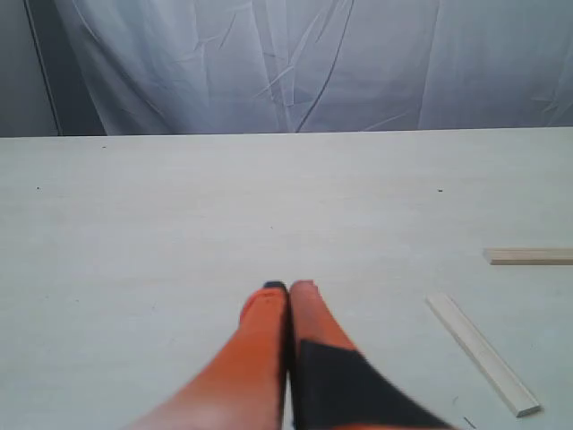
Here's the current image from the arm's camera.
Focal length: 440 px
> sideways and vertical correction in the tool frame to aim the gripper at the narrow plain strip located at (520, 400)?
Shift 15.5 centimetres right and 16.1 centimetres down.
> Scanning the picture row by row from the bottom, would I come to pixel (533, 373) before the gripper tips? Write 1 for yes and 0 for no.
1.
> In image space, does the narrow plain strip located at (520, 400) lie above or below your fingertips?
The narrow plain strip located at (520, 400) appears below the fingertips in the picture.
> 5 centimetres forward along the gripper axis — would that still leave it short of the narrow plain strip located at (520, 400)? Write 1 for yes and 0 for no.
1
